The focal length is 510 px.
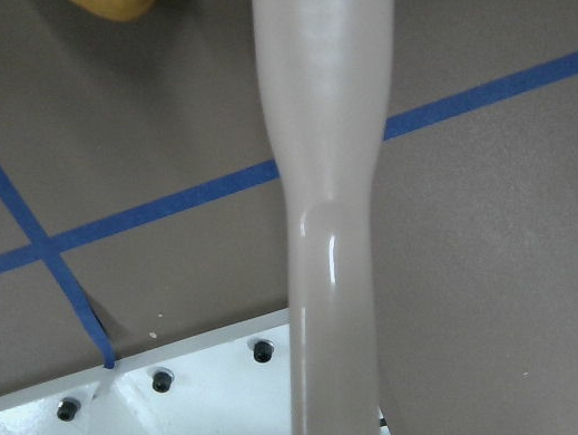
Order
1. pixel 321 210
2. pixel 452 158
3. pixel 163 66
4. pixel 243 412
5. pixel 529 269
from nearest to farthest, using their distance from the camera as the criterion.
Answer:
pixel 321 210
pixel 163 66
pixel 452 158
pixel 529 269
pixel 243 412

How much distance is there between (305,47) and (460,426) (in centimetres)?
28.7

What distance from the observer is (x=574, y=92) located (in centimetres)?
23.2

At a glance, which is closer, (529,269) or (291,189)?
(291,189)

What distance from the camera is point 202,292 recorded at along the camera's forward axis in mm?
278

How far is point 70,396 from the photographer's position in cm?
29.3

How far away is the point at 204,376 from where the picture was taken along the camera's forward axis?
0.287m

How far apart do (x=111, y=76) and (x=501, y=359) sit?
0.261m

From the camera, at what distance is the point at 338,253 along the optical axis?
124 millimetres

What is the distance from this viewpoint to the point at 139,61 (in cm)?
22.3

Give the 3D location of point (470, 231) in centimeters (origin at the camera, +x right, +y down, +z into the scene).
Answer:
(9.3, 0.7, 26.3)

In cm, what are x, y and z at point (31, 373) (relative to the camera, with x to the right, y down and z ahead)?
(-15.1, 9.1, 30.1)

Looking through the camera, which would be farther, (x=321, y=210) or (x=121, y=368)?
(x=121, y=368)

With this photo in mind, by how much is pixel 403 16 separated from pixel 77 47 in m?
0.138

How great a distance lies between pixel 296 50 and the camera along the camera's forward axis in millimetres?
128

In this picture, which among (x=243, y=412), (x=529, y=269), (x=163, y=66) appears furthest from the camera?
(x=243, y=412)

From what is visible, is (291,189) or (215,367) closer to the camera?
(291,189)

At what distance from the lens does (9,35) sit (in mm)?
218

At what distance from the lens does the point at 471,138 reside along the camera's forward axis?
0.241 meters

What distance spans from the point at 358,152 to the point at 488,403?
0.255 m

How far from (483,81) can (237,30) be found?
0.361 feet

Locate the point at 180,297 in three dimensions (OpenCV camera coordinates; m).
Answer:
(-0.059, 0.043, 0.279)

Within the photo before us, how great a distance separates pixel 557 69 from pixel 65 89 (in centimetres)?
21.7
